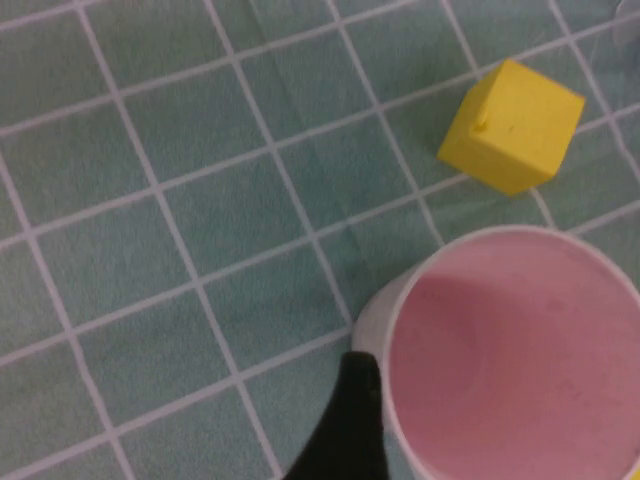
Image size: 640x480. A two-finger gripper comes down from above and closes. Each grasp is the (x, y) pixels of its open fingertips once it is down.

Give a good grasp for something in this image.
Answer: [[422, 121], [557, 192]]

